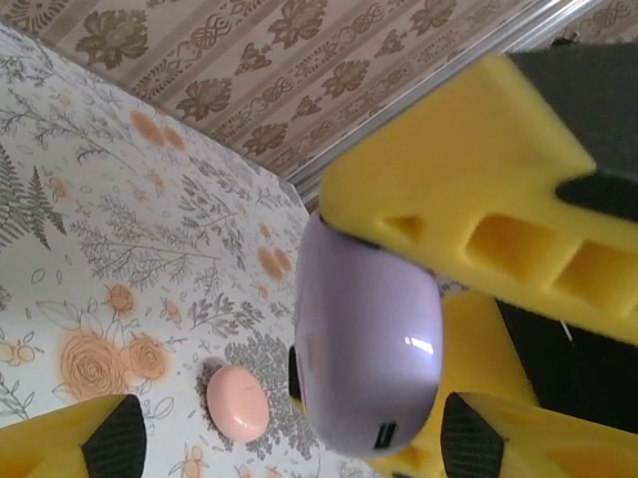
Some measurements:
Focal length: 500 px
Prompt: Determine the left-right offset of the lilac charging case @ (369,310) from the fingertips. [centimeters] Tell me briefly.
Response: 1.2 centimeters to the right, approximately.

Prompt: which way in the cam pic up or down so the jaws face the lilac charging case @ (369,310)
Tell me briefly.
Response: Needs to go up.

